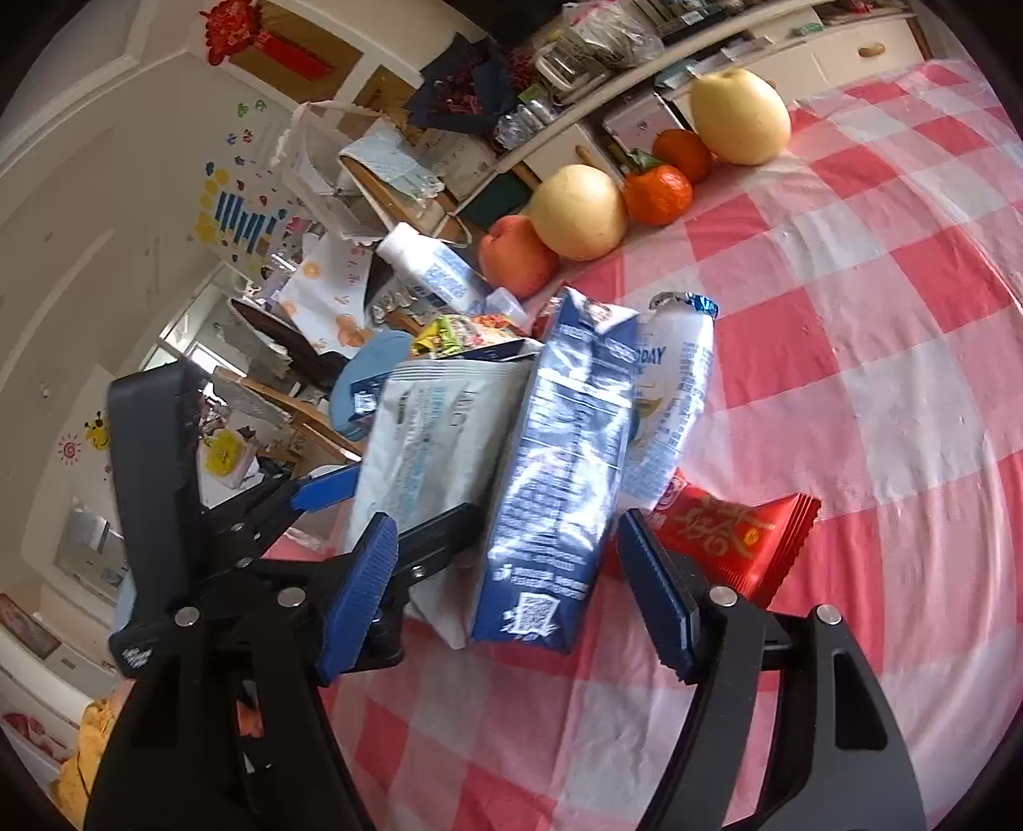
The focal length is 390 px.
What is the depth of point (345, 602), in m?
0.081
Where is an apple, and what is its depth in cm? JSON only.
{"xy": [516, 261], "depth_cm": 33.9}
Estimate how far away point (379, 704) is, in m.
0.221
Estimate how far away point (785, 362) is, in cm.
15.1
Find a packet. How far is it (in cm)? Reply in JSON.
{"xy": [555, 491], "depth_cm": 13.9}
